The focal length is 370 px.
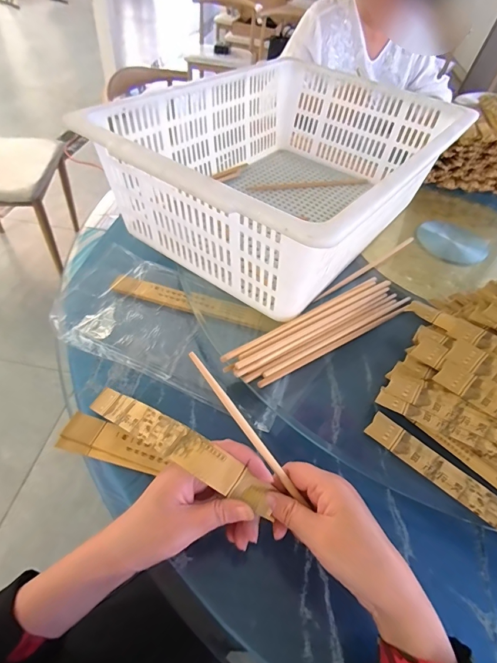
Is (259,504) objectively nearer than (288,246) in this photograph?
Yes

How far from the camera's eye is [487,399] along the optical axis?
37.1cm

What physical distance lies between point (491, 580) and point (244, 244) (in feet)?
1.33

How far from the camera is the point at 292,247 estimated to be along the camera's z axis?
37.6 centimetres

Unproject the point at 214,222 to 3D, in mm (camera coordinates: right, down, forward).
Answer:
(-38, -124, 418)

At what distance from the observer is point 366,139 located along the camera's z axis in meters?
0.68

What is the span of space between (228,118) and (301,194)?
17.8 cm

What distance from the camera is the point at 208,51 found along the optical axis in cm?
192.1

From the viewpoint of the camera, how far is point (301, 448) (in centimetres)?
41.0

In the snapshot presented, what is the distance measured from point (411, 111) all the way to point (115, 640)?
839mm

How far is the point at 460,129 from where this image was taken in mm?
503

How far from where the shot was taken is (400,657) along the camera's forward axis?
0.24 metres

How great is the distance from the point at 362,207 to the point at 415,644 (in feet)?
1.14

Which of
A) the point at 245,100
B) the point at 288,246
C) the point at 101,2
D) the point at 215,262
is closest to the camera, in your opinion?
the point at 288,246

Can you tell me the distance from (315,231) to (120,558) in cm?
30.9

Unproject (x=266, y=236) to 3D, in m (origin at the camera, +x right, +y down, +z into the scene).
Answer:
(0.019, -0.098, 0.379)

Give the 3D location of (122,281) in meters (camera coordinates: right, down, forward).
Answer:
(-0.182, -0.072, 0.532)

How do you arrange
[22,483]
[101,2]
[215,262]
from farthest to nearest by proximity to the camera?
1. [101,2]
2. [22,483]
3. [215,262]

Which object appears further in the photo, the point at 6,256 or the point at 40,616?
the point at 6,256

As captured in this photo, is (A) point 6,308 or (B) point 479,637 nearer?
(B) point 479,637

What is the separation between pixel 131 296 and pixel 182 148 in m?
0.26

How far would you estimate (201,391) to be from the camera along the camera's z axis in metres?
0.45

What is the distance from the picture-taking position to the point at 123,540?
29.0cm
